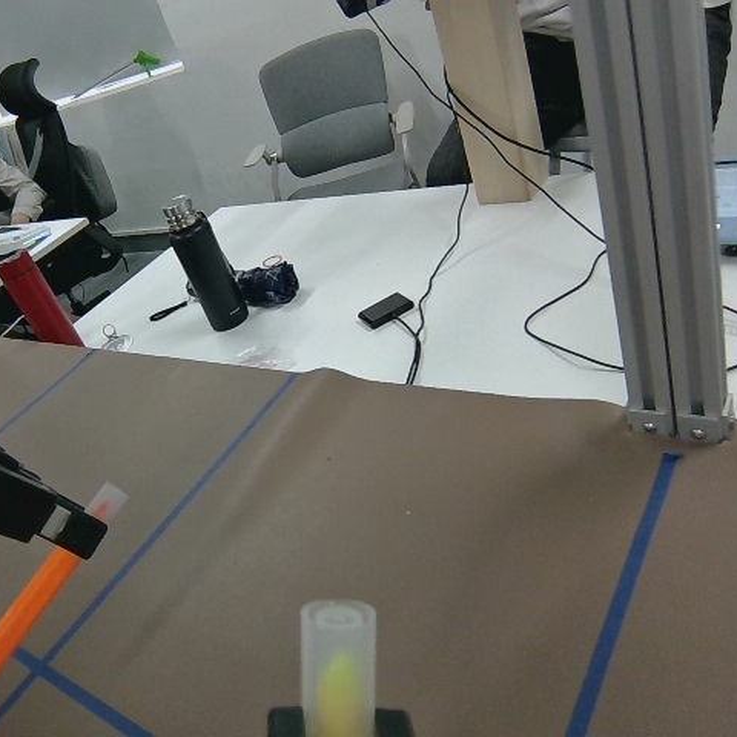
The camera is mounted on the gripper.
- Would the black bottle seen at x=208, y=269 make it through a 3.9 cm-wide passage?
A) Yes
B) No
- B
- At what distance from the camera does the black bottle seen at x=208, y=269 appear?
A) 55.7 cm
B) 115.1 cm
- B
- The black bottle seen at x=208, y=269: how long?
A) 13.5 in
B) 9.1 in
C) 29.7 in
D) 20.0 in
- B
